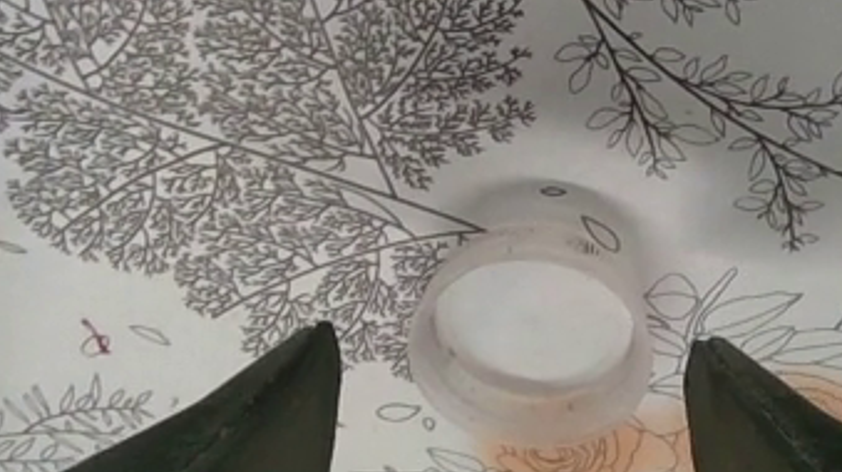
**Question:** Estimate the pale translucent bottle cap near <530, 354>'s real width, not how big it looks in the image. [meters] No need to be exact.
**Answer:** around 0.04 m

